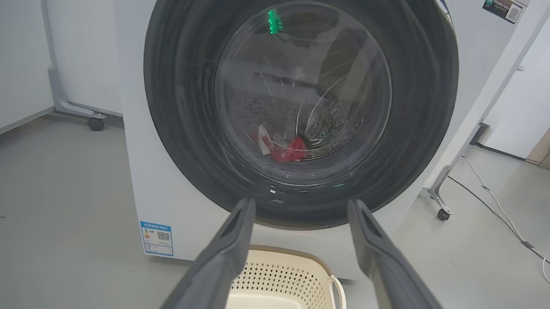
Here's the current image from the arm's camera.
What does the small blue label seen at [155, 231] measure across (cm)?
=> 6.9 centimeters
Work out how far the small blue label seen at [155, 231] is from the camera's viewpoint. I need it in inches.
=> 20.1 inches
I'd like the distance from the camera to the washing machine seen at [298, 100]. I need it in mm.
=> 451 millimeters
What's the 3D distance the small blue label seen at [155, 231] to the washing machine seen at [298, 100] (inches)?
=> 16.5 inches
